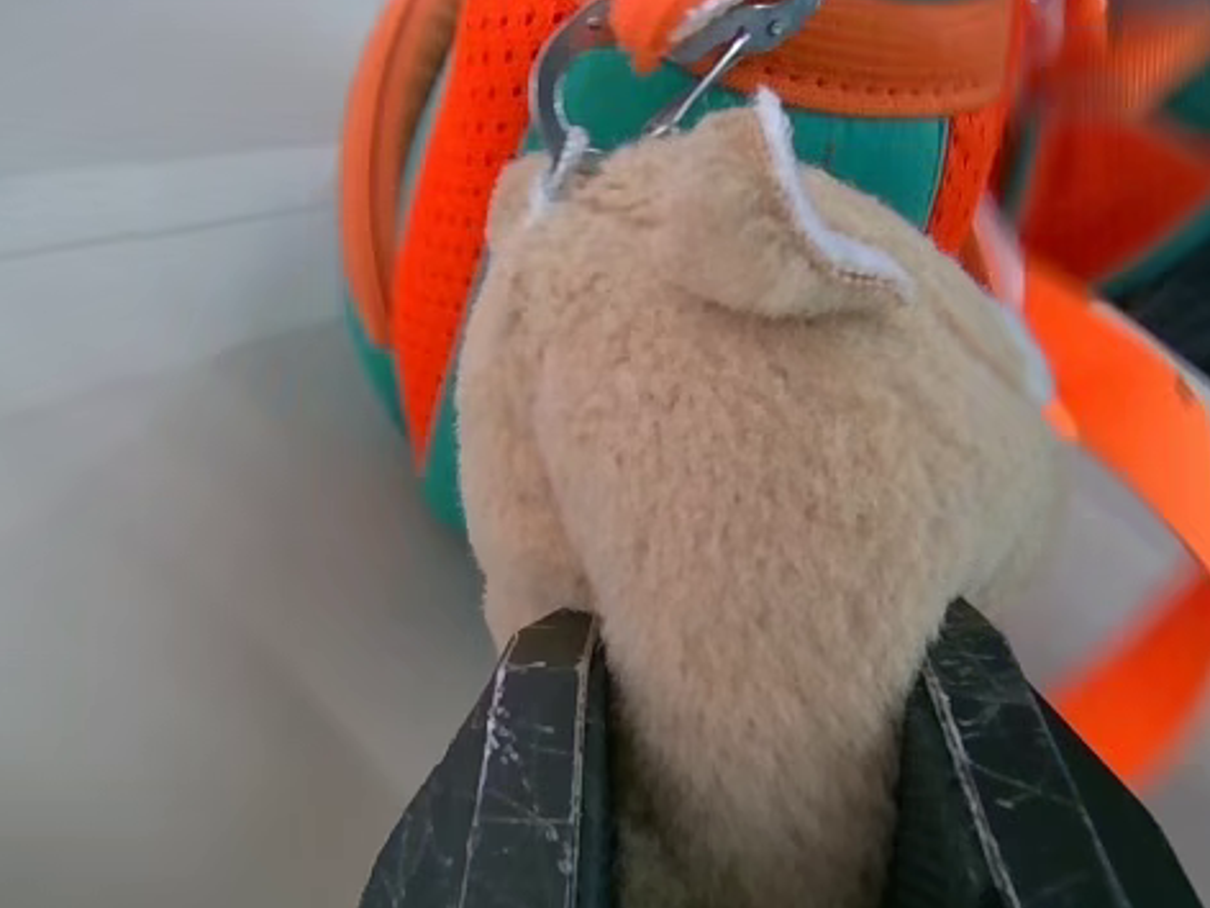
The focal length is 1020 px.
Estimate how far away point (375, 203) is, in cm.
16.5
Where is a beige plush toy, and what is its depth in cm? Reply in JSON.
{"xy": [747, 563], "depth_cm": 7.5}
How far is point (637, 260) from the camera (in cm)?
8.5
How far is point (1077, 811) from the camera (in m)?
0.064
